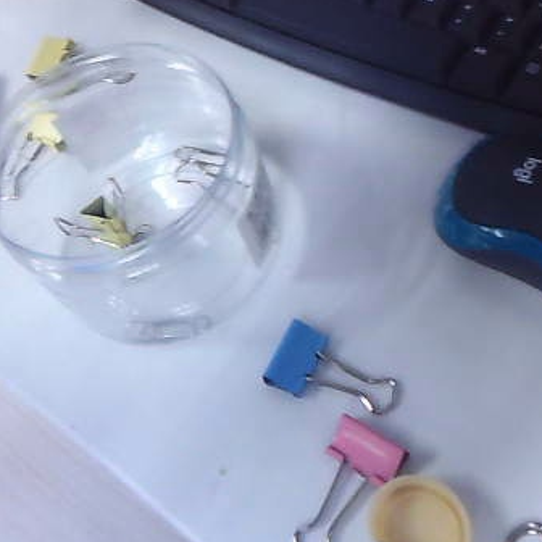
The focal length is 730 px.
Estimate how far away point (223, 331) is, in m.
0.294
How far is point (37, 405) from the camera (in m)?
0.293
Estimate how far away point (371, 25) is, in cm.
33.2
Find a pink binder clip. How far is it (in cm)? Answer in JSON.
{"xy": [362, 452], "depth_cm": 25.4}
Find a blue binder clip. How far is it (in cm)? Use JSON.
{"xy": [297, 357], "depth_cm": 27.5}
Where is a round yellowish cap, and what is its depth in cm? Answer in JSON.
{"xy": [420, 518], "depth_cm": 24.4}
